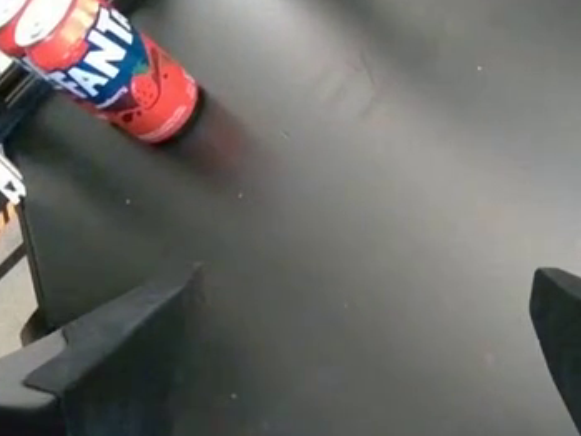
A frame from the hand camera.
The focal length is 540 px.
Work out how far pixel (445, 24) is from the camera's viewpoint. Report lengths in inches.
Depth: 13.1 in.
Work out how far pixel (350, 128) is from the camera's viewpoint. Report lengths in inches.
Depth: 13.4 in.
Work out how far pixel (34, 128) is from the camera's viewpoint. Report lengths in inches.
Depth: 22.5 in.
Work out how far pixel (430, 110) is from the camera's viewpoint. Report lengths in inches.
Depth: 12.3 in.
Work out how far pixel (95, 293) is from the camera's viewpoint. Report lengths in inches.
Depth: 16.2 in.
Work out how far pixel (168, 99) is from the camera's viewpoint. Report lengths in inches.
Depth: 16.0 in.
